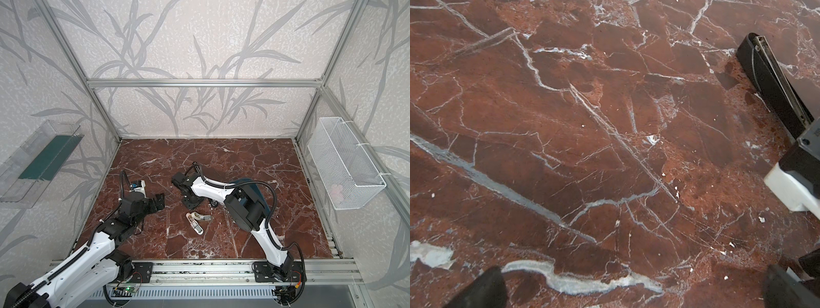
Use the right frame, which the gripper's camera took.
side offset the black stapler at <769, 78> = right: 15.7 cm
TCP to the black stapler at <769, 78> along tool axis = 22.5 cm
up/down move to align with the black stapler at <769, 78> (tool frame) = up: 0.6 cm
